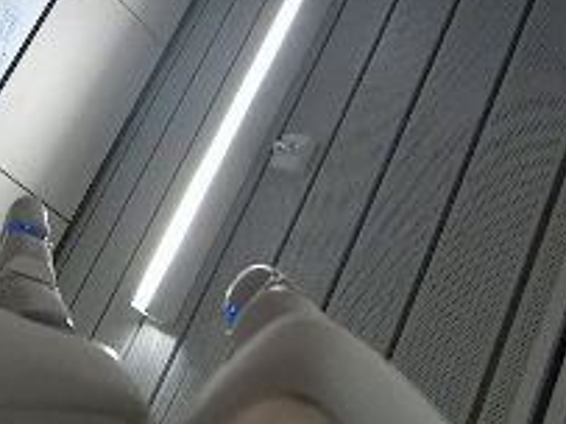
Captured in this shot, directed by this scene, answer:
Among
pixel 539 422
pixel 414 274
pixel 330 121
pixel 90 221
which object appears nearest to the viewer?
pixel 539 422

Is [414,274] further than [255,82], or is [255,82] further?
[255,82]

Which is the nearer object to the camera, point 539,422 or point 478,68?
point 539,422

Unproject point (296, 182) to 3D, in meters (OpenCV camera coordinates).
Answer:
(0.026, -0.087, 2.031)

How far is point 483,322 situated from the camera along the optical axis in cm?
157.8

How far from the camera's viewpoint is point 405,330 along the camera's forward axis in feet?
5.403

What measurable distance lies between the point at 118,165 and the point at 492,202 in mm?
1441

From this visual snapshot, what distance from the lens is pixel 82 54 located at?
2.451 m

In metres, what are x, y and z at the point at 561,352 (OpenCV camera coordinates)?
(0.499, 0.241, 1.493)

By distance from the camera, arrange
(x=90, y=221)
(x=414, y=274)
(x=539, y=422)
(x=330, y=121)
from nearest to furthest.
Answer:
(x=539, y=422)
(x=414, y=274)
(x=330, y=121)
(x=90, y=221)

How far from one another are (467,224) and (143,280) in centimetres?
90.0

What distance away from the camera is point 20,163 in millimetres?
2326

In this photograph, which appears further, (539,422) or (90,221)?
(90,221)

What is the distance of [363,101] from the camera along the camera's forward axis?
2040mm

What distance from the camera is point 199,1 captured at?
2.804m

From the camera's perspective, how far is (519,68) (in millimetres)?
1834

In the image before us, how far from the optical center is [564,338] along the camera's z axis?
4.908 ft

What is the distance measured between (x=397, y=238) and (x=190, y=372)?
67.0cm

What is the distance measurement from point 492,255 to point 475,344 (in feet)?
0.637

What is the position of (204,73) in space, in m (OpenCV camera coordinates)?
(-0.314, -0.521, 2.540)

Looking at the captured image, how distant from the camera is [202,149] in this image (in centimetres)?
233.2

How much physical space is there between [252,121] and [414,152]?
0.526 m

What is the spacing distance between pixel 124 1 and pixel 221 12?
42.4cm
